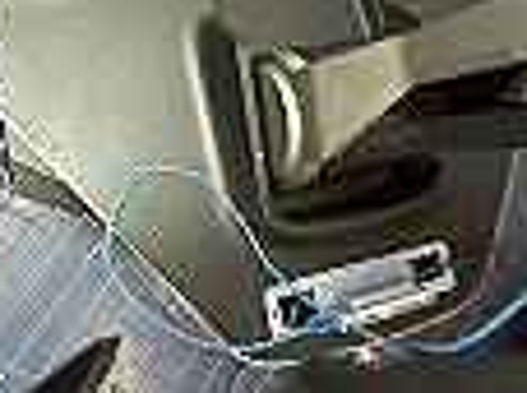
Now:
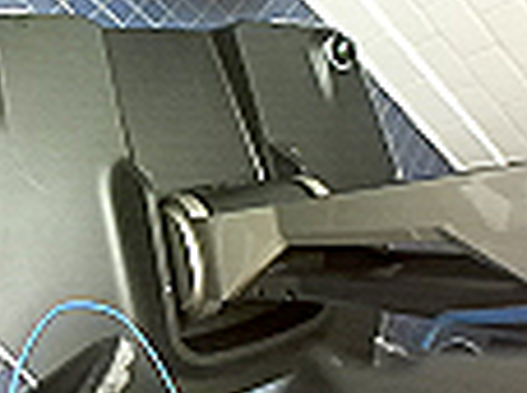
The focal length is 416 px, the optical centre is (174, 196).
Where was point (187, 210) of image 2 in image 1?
[284, 62]
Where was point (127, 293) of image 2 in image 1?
[215, 159]
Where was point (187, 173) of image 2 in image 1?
[281, 34]
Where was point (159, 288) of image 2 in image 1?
[251, 159]
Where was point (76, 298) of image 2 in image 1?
[162, 163]
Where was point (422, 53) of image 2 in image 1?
out of view
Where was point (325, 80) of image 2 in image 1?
out of view
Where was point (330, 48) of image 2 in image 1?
out of view
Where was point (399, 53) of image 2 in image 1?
out of view
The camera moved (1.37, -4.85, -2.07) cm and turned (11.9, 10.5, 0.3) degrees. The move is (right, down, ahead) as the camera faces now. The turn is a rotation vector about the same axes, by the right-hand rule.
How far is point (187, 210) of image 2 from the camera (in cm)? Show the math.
Match in image 1: (284, 62)
Lens distortion: small
Without the rotation = (284, 62) rotated by (-11.9, -10.5, -0.3) degrees = (202, 155)
Shift in y = 155 - 210 = -55 px
Pixels from centre = 155 - 196 = -41 px
Depth = (focal length · move down - pixels from centre · move ahead) / shift = (416 · (-4.85) - (-41) · (-2.07)) / (-55) = (-2017.6 - 84.87) / (-55) = -2102.47 / (-55) = 38.2 cm
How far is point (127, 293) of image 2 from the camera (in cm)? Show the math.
Match in image 1: (215, 159)
Lens distortion: small
Without the rotation = (215, 159) rotated by (-11.9, -10.5, -0.3) degrees = (138, 246)
Shift in y = 246 - 293 = -47 px
Pixels from centre = 246 - 196 = 50 px
Depth = (focal length · move down - pixels from centre · move ahead) / shift = (416 · (-4.85) - 50 · (-2.07)) / (-47) = (-2017.6 - (-103.5)) / (-47) = -1914.1 / (-47) = 40.7 cm
